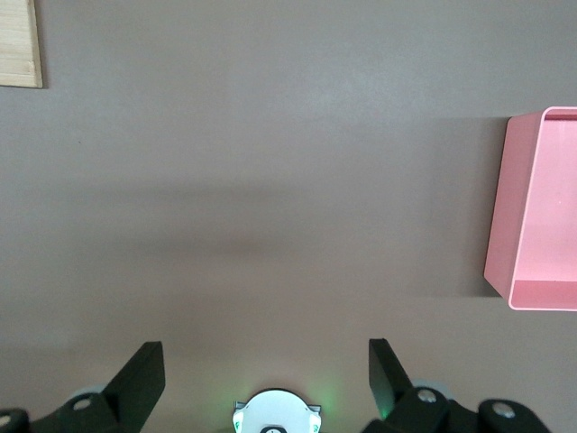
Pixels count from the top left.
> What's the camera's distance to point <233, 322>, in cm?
69.9 centimeters
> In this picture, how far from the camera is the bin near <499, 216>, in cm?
60.8 centimeters
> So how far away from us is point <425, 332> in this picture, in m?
0.692 meters
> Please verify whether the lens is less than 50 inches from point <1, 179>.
Yes
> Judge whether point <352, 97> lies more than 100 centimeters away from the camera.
No
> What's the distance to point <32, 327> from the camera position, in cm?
71.7 centimeters
